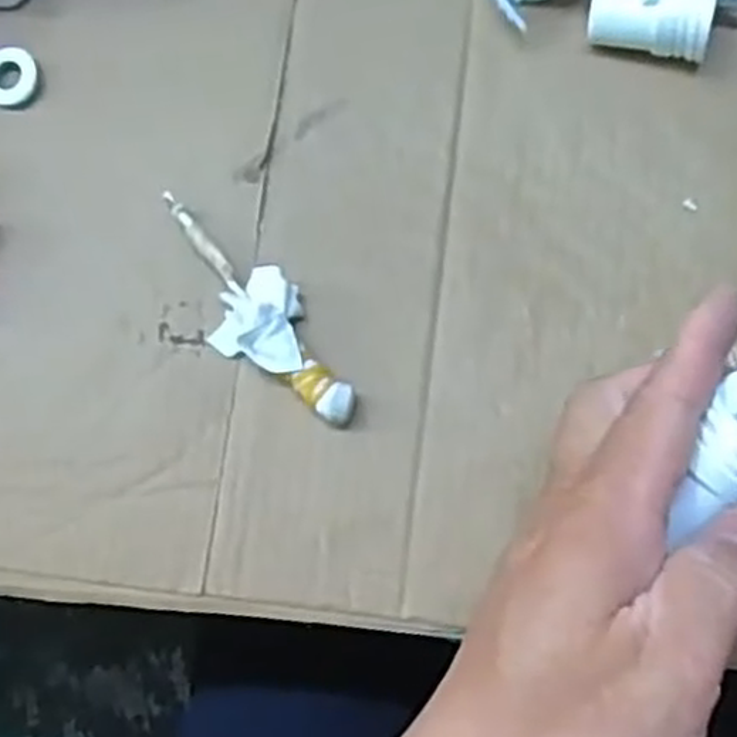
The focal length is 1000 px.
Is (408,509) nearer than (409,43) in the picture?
Yes

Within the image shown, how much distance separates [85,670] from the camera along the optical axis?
1.049 m

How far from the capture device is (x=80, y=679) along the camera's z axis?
3.444ft

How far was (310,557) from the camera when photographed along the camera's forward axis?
355 millimetres

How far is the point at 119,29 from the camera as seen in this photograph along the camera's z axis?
0.408 metres

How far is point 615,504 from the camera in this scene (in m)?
0.252

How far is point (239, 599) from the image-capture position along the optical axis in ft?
1.162

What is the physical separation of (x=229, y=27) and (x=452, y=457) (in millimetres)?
193

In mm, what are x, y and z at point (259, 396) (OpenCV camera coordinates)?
(-41, 11, 372)

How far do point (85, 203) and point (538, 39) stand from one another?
0.185 metres

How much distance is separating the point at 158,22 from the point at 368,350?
157 mm

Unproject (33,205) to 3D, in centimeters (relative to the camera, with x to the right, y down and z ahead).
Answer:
(-13.0, -6.2, 39.3)

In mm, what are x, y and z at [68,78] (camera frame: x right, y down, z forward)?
(-118, -113, 404)

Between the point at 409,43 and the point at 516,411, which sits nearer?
the point at 516,411

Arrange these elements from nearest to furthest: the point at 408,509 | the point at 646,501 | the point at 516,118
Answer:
the point at 646,501 < the point at 408,509 < the point at 516,118

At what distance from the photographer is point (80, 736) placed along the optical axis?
3.415 ft

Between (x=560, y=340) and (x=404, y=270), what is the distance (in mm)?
64

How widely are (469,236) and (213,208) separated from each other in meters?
0.097

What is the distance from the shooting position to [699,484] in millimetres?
277

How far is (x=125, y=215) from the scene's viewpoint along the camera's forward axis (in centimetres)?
38.6

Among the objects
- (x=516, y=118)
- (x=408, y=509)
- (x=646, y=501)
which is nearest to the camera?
(x=646, y=501)

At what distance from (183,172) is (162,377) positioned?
3.12 inches

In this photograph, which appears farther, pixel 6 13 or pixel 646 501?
pixel 6 13
